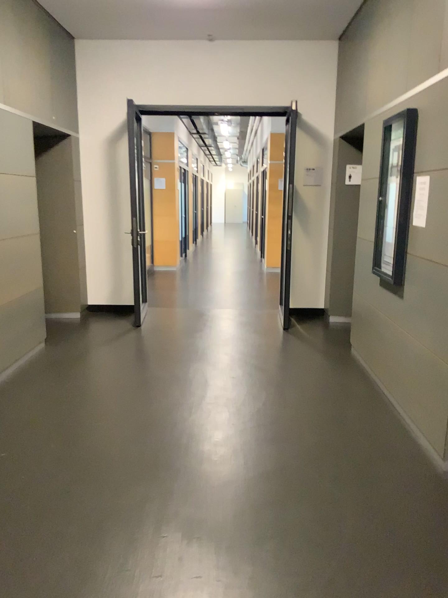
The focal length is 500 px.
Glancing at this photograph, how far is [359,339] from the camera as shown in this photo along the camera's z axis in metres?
4.47

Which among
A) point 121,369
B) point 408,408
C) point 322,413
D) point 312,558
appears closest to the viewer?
point 312,558

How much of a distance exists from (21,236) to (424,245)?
3.16 metres

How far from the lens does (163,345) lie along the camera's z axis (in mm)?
4793

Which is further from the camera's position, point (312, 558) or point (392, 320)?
point (392, 320)

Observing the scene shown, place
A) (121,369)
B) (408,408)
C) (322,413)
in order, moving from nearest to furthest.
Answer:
1. (408,408)
2. (322,413)
3. (121,369)

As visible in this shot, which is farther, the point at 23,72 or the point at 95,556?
the point at 23,72

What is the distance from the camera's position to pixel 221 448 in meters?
2.88

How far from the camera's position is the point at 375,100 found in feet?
12.7

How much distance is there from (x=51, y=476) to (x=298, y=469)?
1301mm

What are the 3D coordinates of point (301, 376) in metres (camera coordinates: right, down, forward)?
(0.62, 0.64, 4.06)

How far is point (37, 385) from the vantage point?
3787 millimetres

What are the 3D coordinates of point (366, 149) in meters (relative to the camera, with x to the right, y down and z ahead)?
(1.18, -1.23, 4.14)

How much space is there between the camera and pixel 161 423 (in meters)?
3.20

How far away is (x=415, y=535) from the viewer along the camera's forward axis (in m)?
2.17

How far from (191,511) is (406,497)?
1.05 metres

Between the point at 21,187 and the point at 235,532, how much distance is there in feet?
10.7

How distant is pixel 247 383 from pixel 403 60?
2519 millimetres

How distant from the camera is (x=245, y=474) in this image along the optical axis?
2.62m

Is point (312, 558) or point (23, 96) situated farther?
point (23, 96)

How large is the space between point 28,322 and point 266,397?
2.20 m

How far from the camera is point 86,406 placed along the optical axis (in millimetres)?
3426

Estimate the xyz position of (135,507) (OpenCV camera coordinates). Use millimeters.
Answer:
(-422, 986, 2340)
